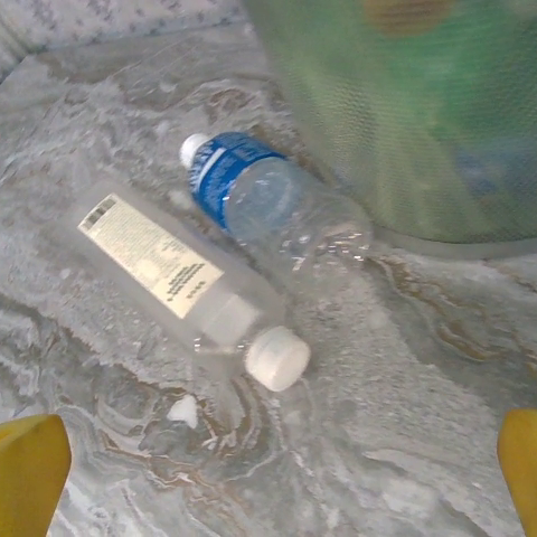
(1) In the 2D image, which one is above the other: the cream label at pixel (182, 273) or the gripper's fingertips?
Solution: In the 2D image, the cream label at pixel (182, 273) is above the gripper's fingertips.
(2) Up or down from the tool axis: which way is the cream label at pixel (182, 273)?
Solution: The gripper should go down.
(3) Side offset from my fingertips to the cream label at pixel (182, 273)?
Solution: About 54 mm to the left, I think.
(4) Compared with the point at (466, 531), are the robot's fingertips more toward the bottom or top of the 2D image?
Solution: The robot's fingertips are nearer the top of the 2D image than the point at (466, 531).
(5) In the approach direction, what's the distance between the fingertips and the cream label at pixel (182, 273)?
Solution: Roughly 147 mm ahead of the tips.
